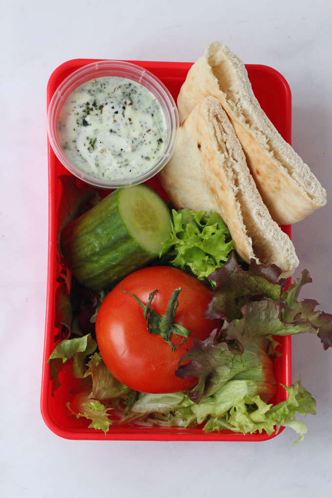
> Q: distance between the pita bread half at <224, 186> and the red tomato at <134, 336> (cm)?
9
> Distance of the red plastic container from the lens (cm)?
39
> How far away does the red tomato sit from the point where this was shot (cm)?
36
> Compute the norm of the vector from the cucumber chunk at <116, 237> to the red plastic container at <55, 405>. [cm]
10
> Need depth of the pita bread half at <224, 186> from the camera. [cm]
36
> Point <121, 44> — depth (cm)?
42
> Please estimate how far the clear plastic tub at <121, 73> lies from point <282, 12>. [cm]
12
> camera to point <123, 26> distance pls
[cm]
43
